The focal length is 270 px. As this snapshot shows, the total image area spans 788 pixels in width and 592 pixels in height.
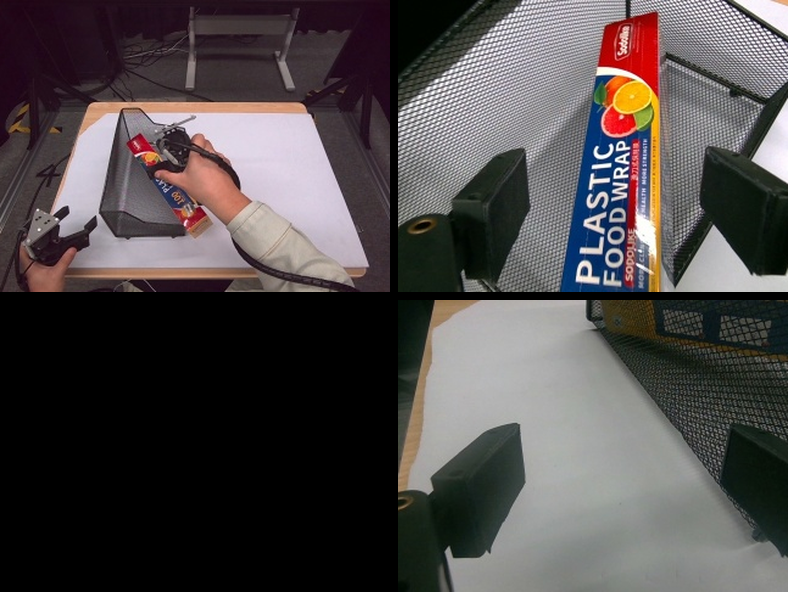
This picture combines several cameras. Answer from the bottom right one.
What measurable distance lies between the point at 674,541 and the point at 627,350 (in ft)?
0.709

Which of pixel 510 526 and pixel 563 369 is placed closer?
pixel 510 526

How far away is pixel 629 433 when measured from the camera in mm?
216

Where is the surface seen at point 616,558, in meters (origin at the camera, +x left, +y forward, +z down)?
(-0.013, 0.146, 0.063)

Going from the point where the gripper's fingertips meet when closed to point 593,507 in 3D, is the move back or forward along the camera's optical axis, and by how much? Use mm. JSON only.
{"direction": "forward", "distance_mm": 61}

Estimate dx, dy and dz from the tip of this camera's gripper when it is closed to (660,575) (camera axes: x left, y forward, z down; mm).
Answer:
(-26, 32, 74)

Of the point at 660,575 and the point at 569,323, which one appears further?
the point at 569,323

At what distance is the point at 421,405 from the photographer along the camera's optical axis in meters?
0.242

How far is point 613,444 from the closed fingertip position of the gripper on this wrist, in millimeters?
100

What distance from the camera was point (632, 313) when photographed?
28.5 centimetres

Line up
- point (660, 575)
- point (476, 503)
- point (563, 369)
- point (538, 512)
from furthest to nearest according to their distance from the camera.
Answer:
point (563, 369), point (538, 512), point (660, 575), point (476, 503)

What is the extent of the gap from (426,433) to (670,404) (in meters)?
0.203

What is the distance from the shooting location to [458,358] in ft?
0.947

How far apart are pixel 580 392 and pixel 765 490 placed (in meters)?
0.195

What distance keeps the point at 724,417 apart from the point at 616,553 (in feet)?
0.482

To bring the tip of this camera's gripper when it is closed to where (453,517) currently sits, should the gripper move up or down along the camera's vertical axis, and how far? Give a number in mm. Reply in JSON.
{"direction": "down", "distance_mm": 24}

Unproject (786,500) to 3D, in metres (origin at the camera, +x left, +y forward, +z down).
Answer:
(-0.056, 0.073, 0.016)

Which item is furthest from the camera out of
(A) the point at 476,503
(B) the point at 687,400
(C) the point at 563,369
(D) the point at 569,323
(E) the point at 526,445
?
(D) the point at 569,323

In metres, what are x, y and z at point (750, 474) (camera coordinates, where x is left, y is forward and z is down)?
(-0.053, 0.086, 0.010)

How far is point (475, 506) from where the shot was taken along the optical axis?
0.072 meters

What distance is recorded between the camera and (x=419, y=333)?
1.378 metres

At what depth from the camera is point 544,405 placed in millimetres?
239

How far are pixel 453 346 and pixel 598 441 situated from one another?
221 mm

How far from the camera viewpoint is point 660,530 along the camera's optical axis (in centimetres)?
15.7

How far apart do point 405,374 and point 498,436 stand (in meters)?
1.631

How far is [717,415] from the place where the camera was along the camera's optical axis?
0.719ft

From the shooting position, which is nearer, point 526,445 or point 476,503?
point 476,503
